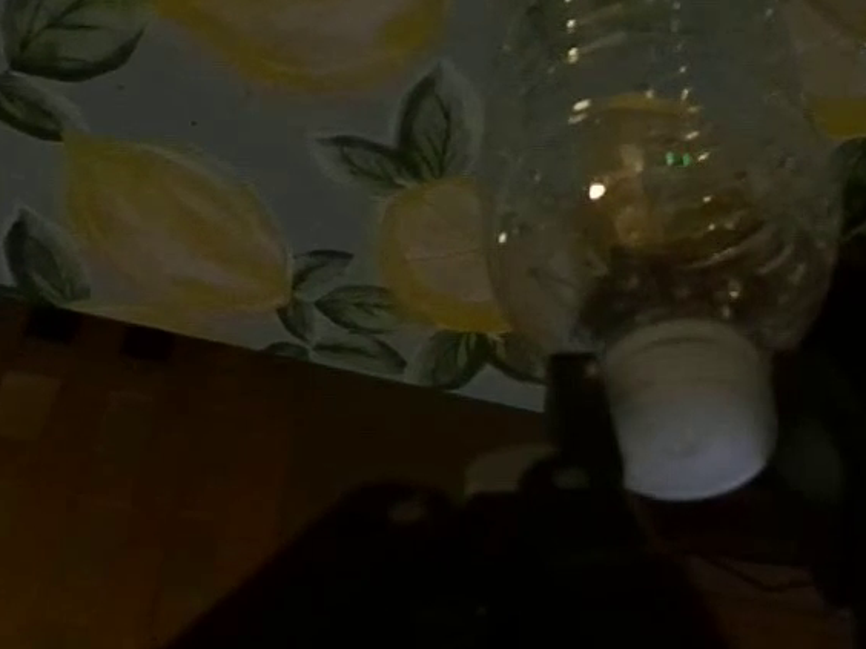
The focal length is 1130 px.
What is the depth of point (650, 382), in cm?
15.9
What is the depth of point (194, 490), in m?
0.632
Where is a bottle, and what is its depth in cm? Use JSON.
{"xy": [657, 169], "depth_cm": 17.9}
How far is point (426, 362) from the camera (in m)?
0.439
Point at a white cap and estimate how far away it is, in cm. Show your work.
Location: (685, 368)
Endpoints: (677, 321), (710, 496)
Size in pixels = sqrt((710 - 677)**2 + (496 - 321)**2) = 178 px
True size ~ 2.6 cm
Depth = focal length * true size / size in pixels = 1130 * 2.6 / 178 = 16.5 cm
